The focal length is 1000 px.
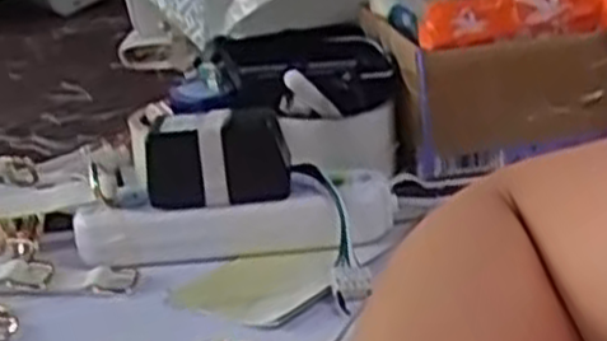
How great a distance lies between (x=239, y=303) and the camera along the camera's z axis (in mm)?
494

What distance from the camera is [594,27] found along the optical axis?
0.62m

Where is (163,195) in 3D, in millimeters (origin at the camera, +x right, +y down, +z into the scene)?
(-75, 13, 539)

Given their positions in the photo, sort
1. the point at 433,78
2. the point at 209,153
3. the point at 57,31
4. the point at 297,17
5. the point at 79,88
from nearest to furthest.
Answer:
the point at 209,153
the point at 433,78
the point at 297,17
the point at 79,88
the point at 57,31

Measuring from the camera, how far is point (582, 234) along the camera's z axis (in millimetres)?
352

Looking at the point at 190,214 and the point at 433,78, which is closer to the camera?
the point at 190,214

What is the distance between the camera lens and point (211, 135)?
53.0 cm

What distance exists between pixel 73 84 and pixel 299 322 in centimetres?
54.3

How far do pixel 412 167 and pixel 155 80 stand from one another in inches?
17.00

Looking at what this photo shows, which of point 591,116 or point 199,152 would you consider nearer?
point 199,152

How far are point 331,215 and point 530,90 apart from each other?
0.17 metres

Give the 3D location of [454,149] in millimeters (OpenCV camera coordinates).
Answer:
(95, -13, 625)

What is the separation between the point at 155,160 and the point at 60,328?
9.9 cm

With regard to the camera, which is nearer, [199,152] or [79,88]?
[199,152]

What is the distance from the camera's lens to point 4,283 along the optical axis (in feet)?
1.75

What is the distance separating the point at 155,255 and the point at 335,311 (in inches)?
4.65

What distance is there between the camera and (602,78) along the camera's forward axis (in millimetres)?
625

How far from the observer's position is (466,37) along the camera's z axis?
24.17 inches

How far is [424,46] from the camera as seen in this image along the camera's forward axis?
60.6 centimetres

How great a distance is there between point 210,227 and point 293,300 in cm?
7.7

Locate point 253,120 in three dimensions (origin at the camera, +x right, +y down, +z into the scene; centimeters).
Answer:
(-2.7, -2.8, 55.0)

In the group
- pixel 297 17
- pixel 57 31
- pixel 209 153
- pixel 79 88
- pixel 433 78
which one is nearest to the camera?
pixel 209 153

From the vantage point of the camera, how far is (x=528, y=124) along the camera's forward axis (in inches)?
24.57
